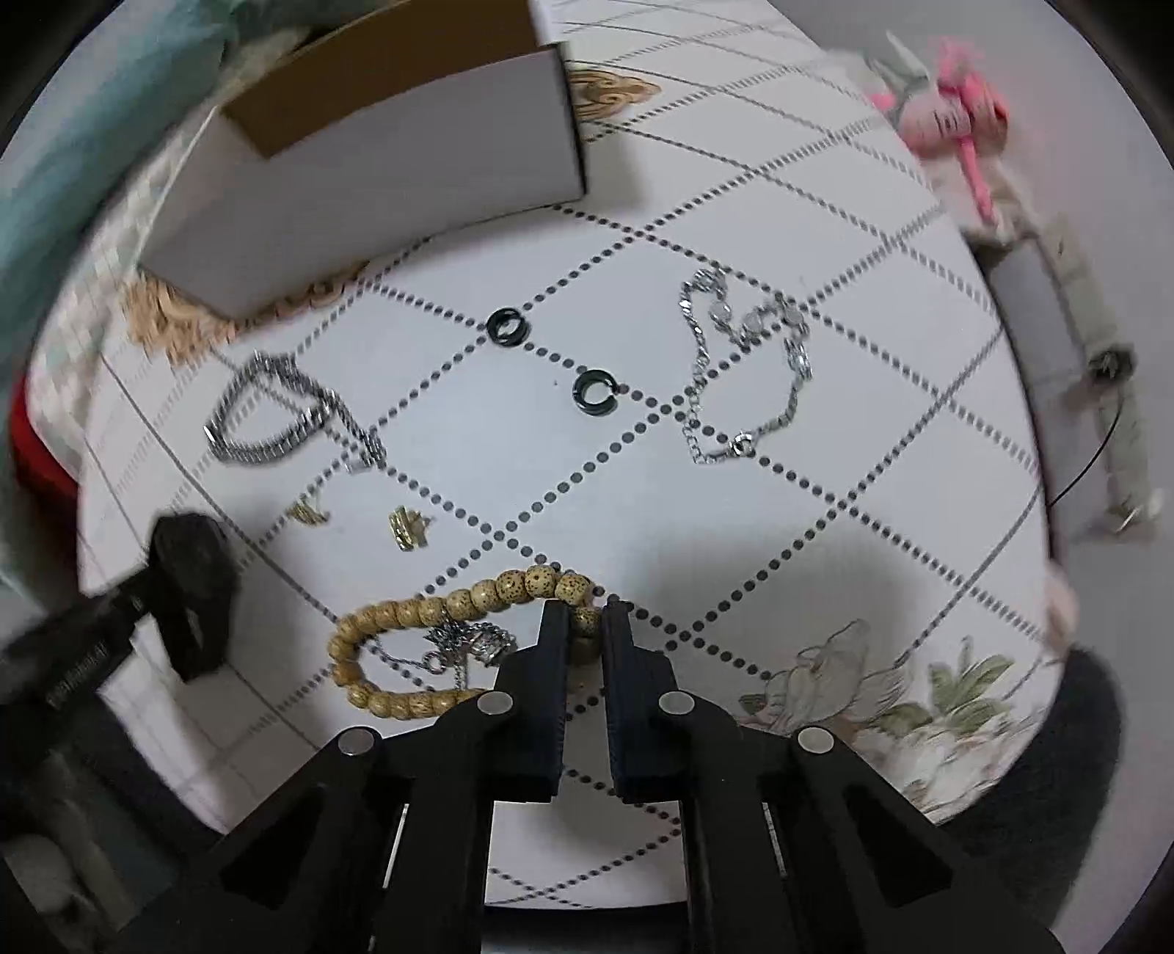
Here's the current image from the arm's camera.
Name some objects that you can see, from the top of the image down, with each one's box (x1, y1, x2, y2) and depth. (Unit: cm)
black hoop earring: [486, 307, 530, 348]; 14.8 cm
silver chain bracelet: [204, 352, 386, 473]; 15.9 cm
black hoop earring: [573, 369, 619, 416]; 14.2 cm
gold earring: [285, 489, 330, 526]; 15.1 cm
gold earring: [388, 506, 431, 552]; 14.4 cm
silver charm necklace: [379, 620, 517, 689]; 13.6 cm

